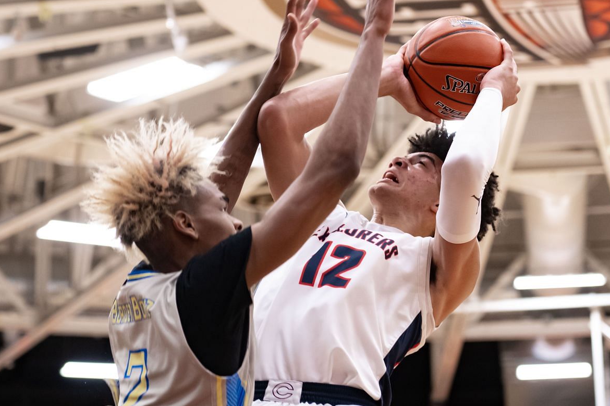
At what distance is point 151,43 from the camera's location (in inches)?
496

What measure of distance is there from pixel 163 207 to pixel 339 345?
2.40 ft

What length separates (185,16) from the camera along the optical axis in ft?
32.5

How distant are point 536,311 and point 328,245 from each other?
16720mm

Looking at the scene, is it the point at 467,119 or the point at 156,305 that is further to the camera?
the point at 467,119

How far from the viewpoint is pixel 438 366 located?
19.5 metres

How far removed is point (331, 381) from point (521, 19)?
668 centimetres

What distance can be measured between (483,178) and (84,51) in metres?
9.60

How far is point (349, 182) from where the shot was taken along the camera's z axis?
2906mm

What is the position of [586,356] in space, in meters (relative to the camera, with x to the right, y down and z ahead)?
(5.05, 2.76, 20.77)

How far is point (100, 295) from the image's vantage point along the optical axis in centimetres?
1767

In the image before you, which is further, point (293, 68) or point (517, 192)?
point (517, 192)

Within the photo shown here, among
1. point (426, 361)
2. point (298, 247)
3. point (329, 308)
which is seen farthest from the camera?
point (426, 361)

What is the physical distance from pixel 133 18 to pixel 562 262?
8.39 meters

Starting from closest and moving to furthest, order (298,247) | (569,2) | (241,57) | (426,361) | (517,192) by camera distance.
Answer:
(298,247), (569,2), (241,57), (517,192), (426,361)

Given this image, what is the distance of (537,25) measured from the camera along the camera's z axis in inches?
380

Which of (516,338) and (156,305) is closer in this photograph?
(156,305)

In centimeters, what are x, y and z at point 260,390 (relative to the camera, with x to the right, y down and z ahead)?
(-13, 56, 345)

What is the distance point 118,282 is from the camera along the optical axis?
53.8 feet

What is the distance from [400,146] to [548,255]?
4.41 metres

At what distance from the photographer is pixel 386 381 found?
3670 millimetres

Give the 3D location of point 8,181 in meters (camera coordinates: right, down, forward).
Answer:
(-4.11, -0.29, 16.05)

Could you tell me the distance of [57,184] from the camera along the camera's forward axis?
1607 cm
